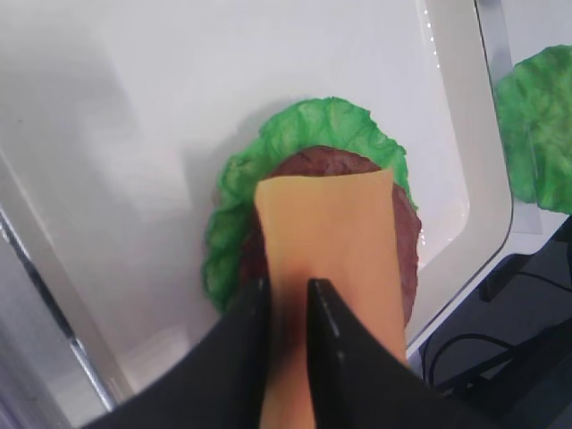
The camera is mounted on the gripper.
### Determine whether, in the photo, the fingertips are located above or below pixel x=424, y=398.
Above.

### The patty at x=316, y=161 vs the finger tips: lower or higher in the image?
Higher.

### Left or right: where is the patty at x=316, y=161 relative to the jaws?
Right.

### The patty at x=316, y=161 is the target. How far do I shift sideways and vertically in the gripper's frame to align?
1.0cm right and 2.5cm up.

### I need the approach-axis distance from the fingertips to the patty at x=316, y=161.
4.6cm.

